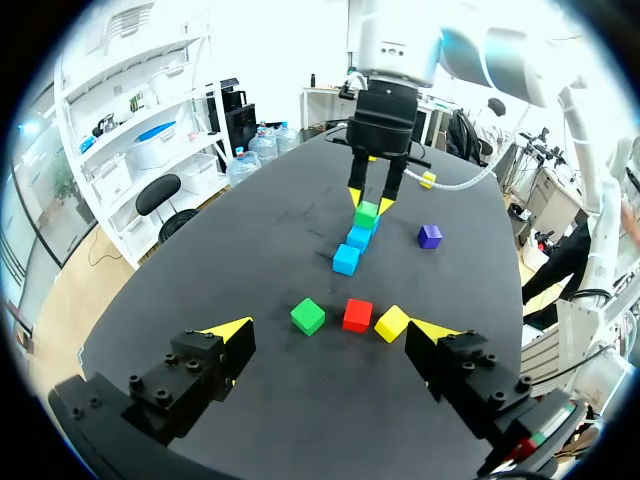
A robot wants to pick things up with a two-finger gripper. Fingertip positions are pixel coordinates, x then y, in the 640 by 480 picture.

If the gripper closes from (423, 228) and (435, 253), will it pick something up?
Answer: Yes

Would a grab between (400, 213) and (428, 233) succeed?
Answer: No

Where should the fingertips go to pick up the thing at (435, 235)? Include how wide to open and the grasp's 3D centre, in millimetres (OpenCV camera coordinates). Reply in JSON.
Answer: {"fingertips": [[413, 229], [442, 251]], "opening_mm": 69, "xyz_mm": [176, -8, 349]}

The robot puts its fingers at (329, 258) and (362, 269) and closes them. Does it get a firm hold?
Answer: Yes

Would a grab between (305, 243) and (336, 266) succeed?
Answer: No

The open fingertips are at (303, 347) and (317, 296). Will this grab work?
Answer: Yes

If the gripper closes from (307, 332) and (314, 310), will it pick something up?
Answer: No

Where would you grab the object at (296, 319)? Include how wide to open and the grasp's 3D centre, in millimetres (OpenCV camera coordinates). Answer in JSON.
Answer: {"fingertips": [[290, 304], [328, 337]], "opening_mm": 66, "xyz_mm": [-26, 95, 250]}

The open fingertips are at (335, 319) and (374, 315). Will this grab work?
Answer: Yes

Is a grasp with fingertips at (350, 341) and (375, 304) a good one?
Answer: Yes

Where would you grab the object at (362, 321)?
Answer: [[331, 327], [378, 311]]

